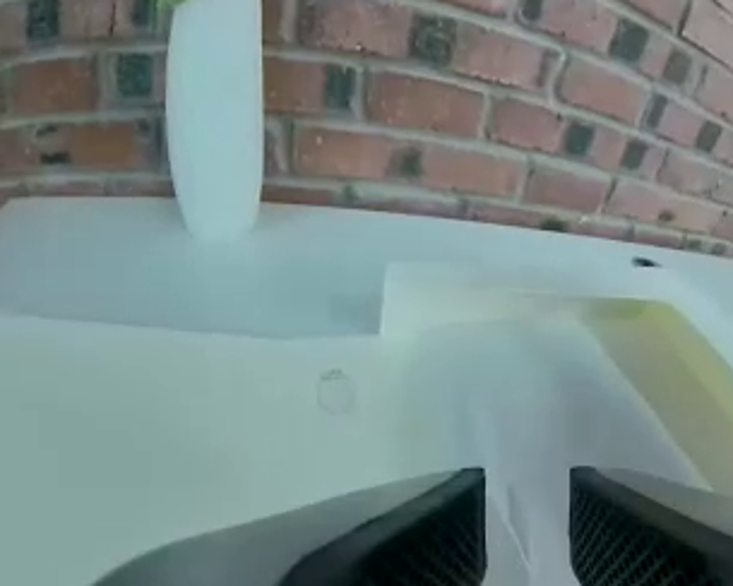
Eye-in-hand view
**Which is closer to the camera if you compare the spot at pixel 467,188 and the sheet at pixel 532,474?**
the sheet at pixel 532,474

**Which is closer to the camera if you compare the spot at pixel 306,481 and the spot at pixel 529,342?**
the spot at pixel 306,481

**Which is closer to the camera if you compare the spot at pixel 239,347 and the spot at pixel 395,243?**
the spot at pixel 239,347

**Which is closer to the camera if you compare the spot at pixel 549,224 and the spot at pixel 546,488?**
the spot at pixel 546,488

